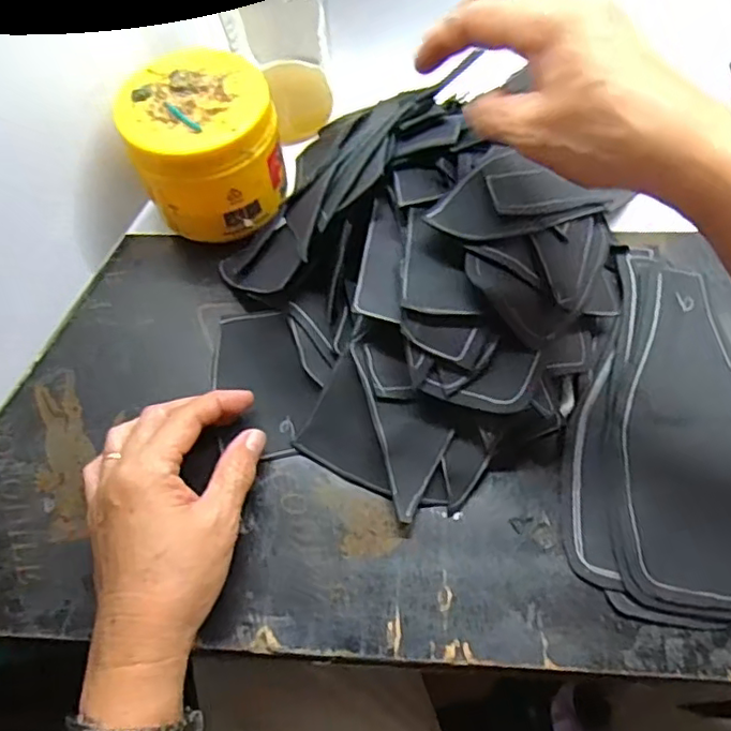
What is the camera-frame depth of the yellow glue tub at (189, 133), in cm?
42.1
